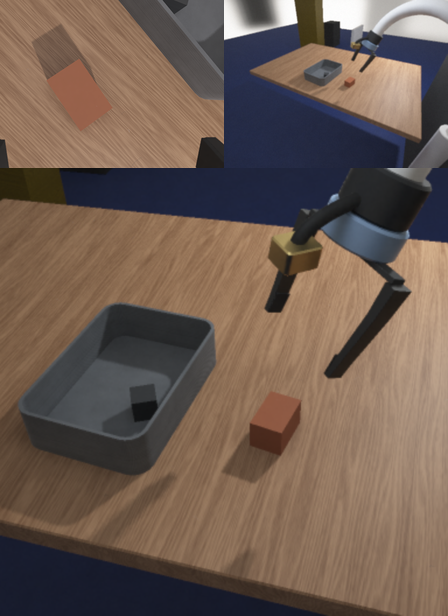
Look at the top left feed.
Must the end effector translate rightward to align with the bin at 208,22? yes
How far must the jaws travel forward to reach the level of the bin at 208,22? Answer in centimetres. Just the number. 17.5
